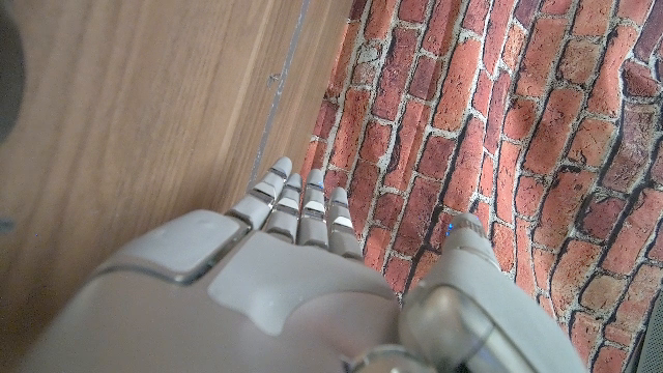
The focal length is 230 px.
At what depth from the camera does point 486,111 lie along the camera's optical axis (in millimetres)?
514

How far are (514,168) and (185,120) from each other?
669mm

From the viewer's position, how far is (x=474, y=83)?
0.492 m

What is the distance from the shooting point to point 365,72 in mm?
530

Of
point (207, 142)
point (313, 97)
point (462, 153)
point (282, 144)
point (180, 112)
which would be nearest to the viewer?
point (180, 112)

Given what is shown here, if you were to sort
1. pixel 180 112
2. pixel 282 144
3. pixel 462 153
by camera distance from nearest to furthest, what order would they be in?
pixel 180 112 < pixel 282 144 < pixel 462 153

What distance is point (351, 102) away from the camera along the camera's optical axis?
541 mm

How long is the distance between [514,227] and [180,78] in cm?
66.3

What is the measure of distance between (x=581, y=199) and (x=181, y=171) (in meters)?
0.747

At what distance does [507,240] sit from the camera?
52.0cm

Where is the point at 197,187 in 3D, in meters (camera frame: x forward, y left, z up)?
(0.186, 0.112, 0.006)

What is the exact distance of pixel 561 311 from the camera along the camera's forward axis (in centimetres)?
56.2

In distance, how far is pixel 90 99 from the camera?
3.91 inches

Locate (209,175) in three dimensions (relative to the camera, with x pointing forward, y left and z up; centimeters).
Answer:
(19.9, 10.9, 1.5)

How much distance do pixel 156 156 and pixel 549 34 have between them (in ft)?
2.595

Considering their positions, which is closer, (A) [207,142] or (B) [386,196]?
(A) [207,142]

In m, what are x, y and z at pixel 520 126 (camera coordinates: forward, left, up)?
(0.551, -0.443, 0.150)

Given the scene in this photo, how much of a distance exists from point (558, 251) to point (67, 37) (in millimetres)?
802

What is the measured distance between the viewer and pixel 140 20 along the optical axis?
0.109 meters

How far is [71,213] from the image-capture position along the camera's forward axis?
0.345 feet

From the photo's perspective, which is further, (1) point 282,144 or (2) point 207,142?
(1) point 282,144

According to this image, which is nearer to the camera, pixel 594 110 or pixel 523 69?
pixel 594 110

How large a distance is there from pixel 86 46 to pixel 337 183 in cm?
49.5
